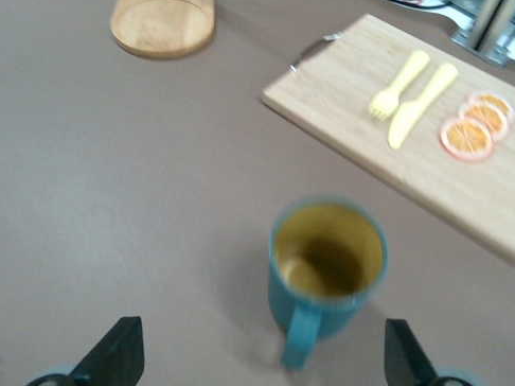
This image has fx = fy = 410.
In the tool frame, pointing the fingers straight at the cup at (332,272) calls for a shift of 4.8cm right and 3.2cm down.
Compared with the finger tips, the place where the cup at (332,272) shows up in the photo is higher.
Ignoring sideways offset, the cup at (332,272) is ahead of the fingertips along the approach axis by 20.1cm.
